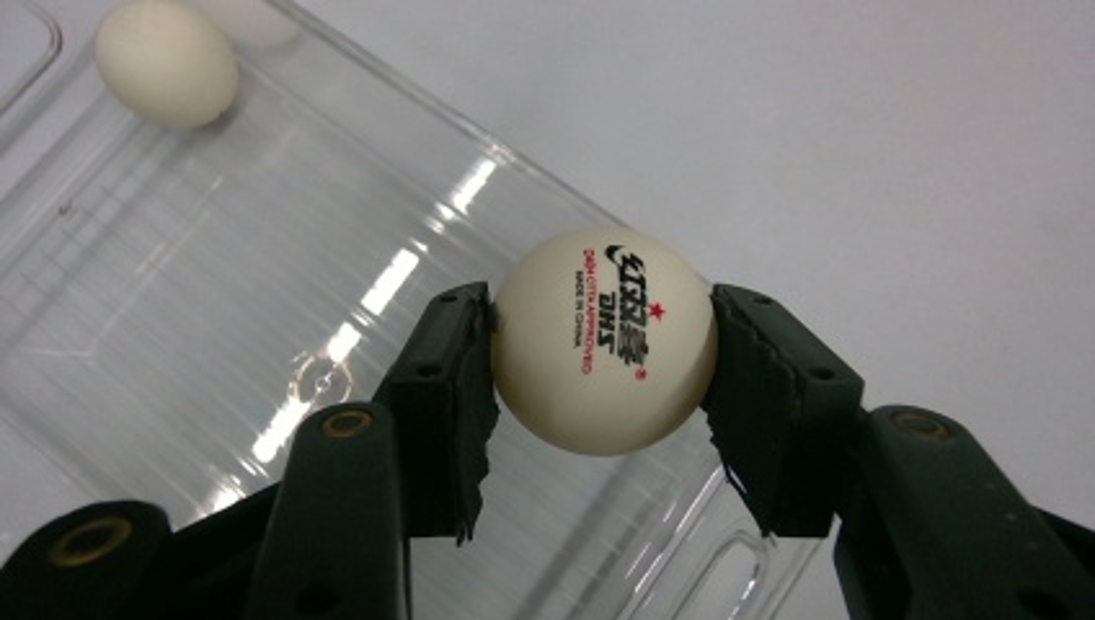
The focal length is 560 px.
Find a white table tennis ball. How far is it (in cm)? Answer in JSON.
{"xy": [605, 342], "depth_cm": 8.7}
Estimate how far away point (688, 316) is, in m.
0.091
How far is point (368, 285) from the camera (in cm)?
19.9
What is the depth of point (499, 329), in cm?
9.7
